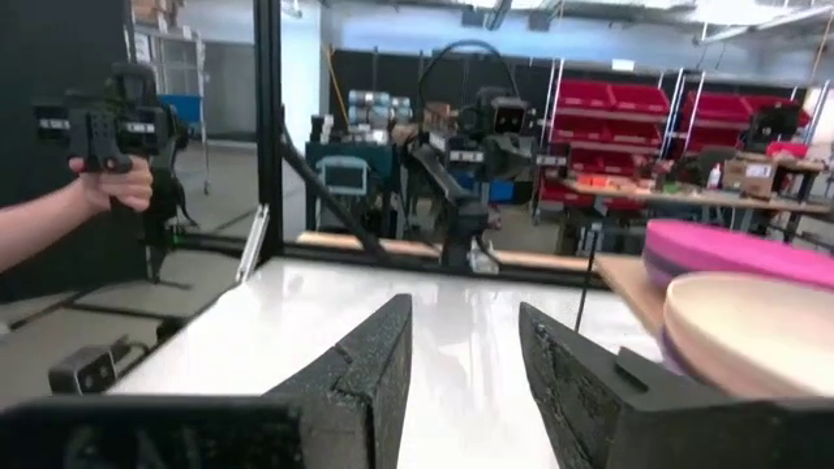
- Which way, right or left, should you tell someone standing in front of the camera and facing it to turn so the beige plate @ <769, 364> is straight ahead?
- left
- If you ran np.flipud on the photo, which side would the beige plate @ <769, 364> appear on, left or right?
- right
